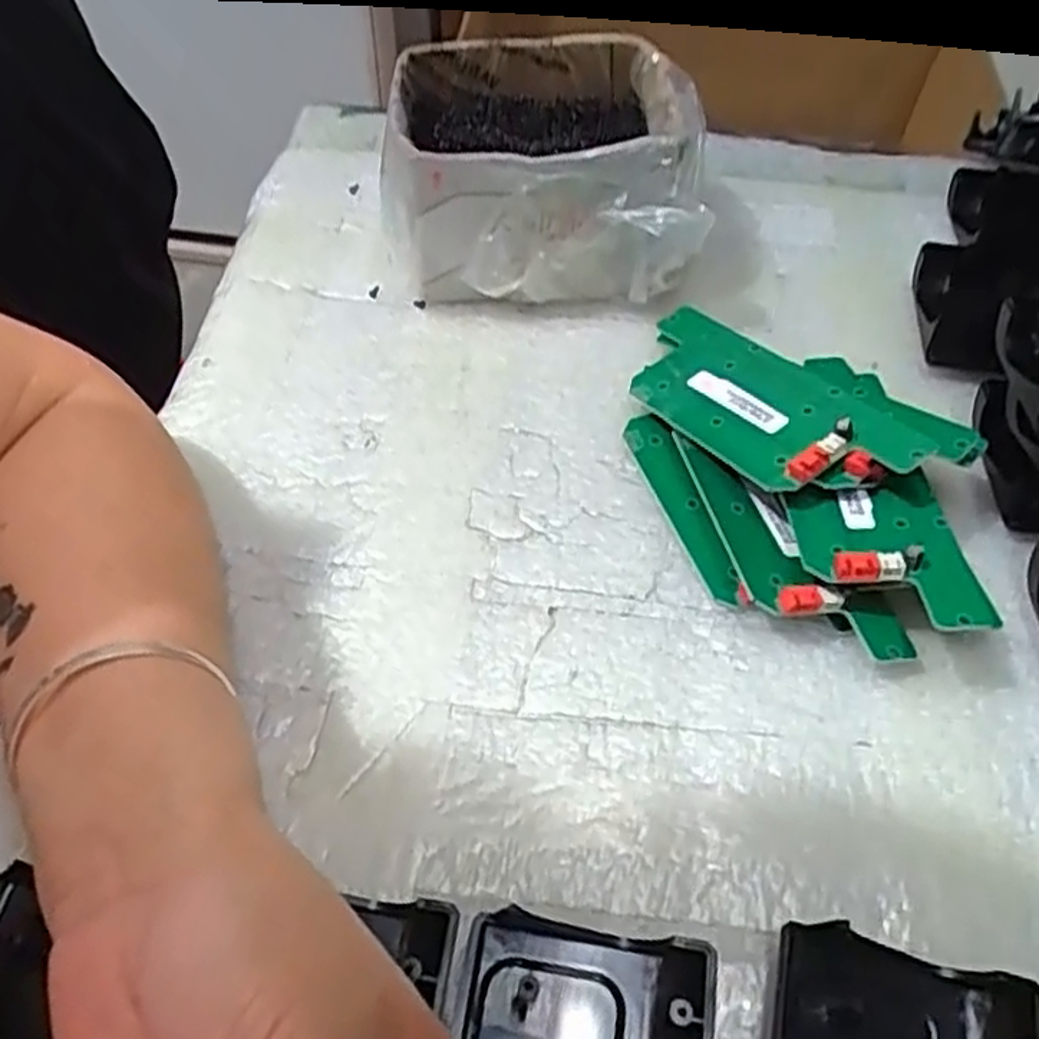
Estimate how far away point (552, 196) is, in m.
0.38
